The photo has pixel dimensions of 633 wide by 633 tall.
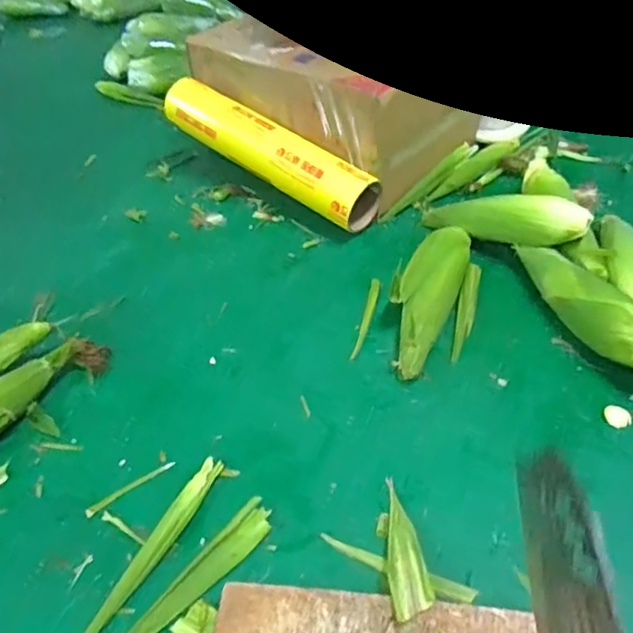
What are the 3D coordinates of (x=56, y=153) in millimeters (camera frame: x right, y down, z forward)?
(-551, -346, 1235)

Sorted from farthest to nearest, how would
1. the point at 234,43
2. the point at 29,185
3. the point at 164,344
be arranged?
1. the point at 29,185
2. the point at 234,43
3. the point at 164,344

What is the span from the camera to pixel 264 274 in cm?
85.5

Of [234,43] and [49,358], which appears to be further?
[234,43]

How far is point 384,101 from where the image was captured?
2.665ft

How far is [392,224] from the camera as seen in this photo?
91.8 centimetres

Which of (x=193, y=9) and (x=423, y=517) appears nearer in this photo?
(x=423, y=517)

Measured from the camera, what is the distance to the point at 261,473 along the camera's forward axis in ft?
2.04

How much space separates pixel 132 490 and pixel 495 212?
593 millimetres

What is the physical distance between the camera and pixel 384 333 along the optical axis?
74.7 centimetres

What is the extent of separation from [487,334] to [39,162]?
3.246ft

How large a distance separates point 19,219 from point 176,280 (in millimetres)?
397

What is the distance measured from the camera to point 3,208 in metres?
1.08

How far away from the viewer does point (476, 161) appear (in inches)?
39.83

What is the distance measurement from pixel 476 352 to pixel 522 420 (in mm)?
108

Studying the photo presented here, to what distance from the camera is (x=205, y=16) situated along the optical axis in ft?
4.59

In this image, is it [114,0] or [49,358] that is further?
[114,0]

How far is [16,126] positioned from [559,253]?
50.40 inches

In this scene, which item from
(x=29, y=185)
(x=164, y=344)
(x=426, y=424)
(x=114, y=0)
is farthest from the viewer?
(x=114, y=0)

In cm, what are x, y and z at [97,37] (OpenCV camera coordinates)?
(-63.1, -80.4, 168.1)

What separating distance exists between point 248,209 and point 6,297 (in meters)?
0.40

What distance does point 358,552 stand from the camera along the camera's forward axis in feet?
1.79

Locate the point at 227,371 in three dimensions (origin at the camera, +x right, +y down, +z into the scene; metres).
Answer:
(-0.111, 0.069, 0.728)
